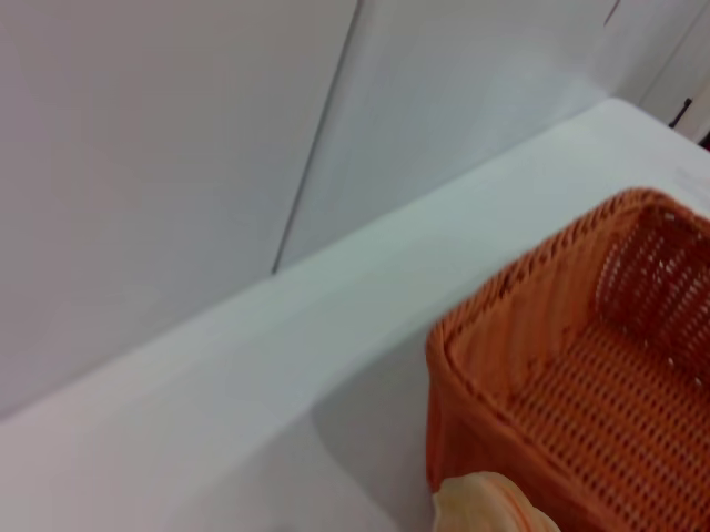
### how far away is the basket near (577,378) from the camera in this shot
474 mm

